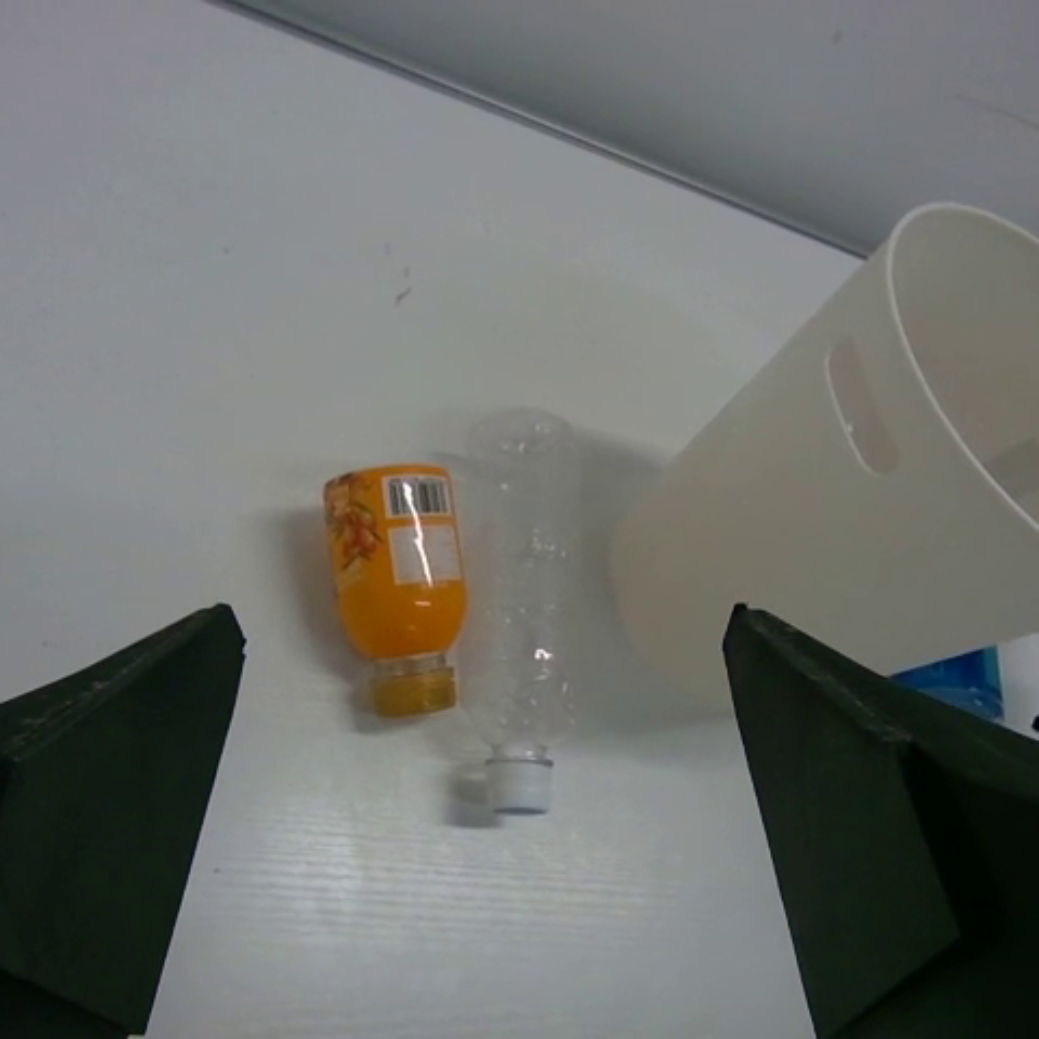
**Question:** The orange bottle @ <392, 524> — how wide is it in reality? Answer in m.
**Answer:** Approximately 0.057m.

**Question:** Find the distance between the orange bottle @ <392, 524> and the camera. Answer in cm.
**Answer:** Approximately 38.6cm.

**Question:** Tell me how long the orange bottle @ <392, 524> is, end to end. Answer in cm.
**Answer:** Approximately 11.3cm.

